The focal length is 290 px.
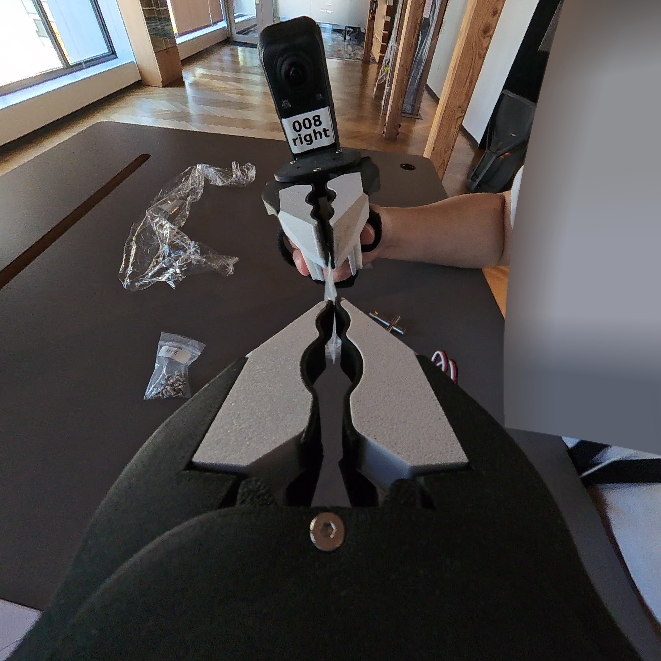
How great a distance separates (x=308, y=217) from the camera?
6.98 inches

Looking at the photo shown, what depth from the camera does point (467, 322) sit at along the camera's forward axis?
1.151 ft

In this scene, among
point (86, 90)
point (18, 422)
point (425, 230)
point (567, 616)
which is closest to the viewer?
point (567, 616)

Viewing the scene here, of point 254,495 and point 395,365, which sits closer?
point 254,495

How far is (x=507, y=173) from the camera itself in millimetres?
2339

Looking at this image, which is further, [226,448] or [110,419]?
[110,419]

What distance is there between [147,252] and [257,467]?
394 mm

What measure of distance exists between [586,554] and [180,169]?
73.0 centimetres

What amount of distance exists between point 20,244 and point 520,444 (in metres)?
0.61

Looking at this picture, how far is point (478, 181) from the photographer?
245.5 centimetres

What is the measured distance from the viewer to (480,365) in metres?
0.31

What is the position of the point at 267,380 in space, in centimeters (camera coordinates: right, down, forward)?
(-1.9, 1.5, 8.7)

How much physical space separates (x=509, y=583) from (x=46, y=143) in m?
4.81

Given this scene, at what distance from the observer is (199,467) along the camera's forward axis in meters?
0.07

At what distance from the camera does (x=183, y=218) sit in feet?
1.42

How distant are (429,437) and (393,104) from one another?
501.0 centimetres

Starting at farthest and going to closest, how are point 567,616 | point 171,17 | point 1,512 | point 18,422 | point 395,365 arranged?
point 171,17 > point 18,422 > point 1,512 > point 395,365 > point 567,616

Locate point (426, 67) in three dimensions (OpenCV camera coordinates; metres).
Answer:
(1.598, -4.372, 4.756)

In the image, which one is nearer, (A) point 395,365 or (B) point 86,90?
(A) point 395,365

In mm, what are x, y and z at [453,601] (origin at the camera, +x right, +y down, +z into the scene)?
(18, 40, 42)

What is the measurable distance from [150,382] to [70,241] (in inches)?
10.74

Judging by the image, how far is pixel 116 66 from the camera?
4.31 metres

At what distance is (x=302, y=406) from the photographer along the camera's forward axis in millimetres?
79
